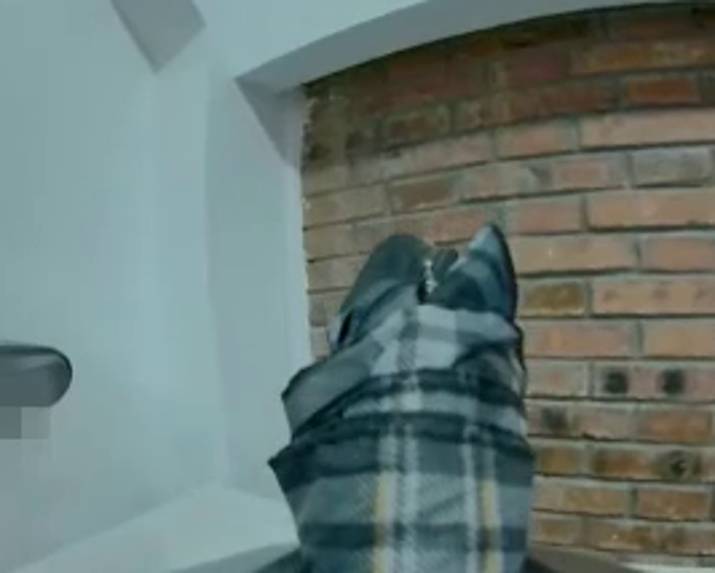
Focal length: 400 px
### Which is further into the scene, the spot at [569, 504] or the spot at [705, 389]?
The spot at [569, 504]

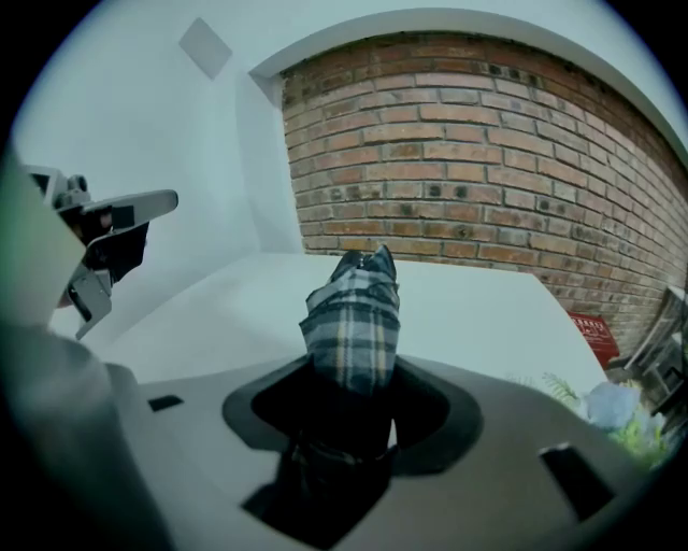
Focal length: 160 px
### Which is further into the scene, the spot at [423, 292] or the spot at [393, 234]?
The spot at [393, 234]

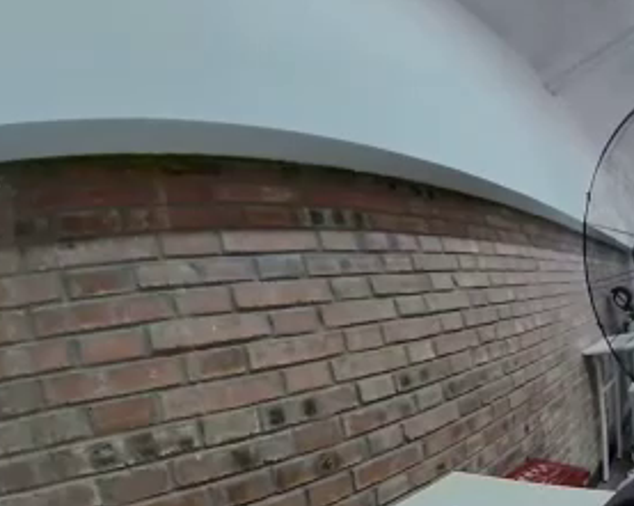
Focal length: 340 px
### Which is further into the scene, the spot at [284, 83] or the spot at [367, 60]?
The spot at [367, 60]

